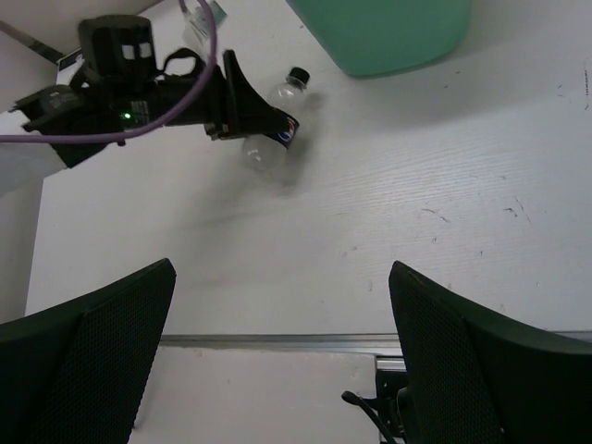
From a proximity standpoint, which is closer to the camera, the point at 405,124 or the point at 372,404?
the point at 372,404

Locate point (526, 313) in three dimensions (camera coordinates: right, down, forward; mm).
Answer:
(238, 88, 370)

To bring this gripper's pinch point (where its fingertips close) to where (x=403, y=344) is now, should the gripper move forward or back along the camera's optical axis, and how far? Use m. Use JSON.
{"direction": "back", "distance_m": 0.020}

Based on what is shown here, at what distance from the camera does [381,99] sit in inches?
19.37

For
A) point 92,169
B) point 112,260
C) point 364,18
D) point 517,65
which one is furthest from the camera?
point 92,169

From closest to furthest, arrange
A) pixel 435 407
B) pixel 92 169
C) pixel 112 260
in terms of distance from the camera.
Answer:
pixel 435 407, pixel 112 260, pixel 92 169

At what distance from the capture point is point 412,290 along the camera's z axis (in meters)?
0.120

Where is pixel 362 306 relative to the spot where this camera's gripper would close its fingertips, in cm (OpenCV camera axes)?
(8.8, 8.2, 30.3)

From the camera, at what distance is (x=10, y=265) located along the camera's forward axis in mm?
824

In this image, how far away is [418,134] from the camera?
459mm

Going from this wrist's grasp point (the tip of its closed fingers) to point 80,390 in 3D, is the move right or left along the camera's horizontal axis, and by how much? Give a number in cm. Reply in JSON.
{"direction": "left", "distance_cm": 4.6}

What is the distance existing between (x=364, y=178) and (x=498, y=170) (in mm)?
156

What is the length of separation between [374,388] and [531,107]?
0.367m

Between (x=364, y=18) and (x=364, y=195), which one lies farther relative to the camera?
(x=364, y=195)

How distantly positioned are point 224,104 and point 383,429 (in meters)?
0.409

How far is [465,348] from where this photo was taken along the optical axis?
0.083m

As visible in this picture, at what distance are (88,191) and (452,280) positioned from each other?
74.0 cm

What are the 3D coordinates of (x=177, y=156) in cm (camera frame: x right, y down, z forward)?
(-21.8, -13.0, 66.1)

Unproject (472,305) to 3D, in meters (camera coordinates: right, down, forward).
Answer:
(0.048, 0.021, 0.097)

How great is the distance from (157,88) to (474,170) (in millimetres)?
373

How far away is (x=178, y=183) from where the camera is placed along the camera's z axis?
0.645 metres

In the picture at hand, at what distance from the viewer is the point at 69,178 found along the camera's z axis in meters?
0.819

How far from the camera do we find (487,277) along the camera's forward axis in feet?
1.287

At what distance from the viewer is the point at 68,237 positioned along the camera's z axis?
779 mm

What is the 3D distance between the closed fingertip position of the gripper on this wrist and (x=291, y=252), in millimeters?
364

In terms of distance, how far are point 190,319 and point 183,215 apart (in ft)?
0.576

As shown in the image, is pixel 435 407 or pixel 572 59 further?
pixel 572 59
